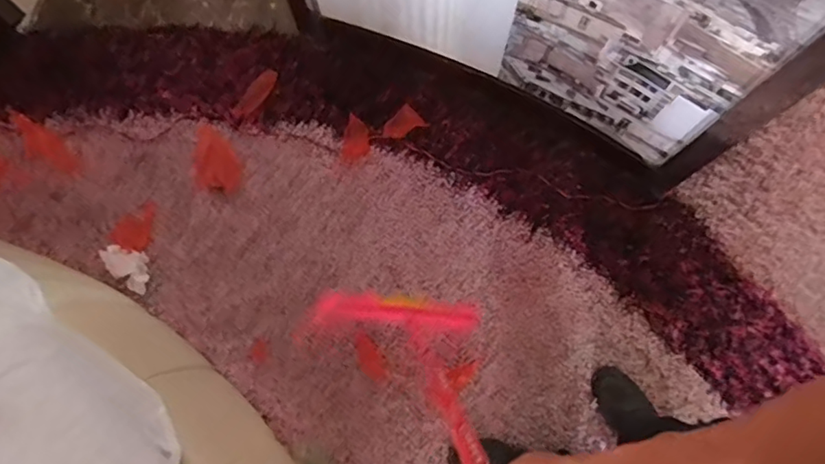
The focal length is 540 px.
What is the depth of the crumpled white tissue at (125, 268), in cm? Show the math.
Opposite edges: (101, 259), (149, 259)
True size: about 10.6 cm
Size in pixels = 149 - 101 = 48 px
Distance from the camera = focal length * true size / size in pixels = 540 * 10.6 / 48 = 119.2 cm
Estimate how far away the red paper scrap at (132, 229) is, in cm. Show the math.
Opposite edges: (143, 204), (143, 250)
True size: about 10.5 cm
Size in pixels = 250 - 204 = 46 px
Distance from the camera = focal length * true size / size in pixels = 540 * 10.5 / 46 = 123.3 cm
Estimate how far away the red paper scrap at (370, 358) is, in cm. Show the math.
Opposite edges: (358, 333), (382, 382)
True size: about 11.6 cm
Size in pixels = sqrt((382 - 358)^2 + (382 - 333)^2) = 55 px
Distance from the camera = focal length * true size / size in pixels = 540 * 11.6 / 55 = 113.9 cm
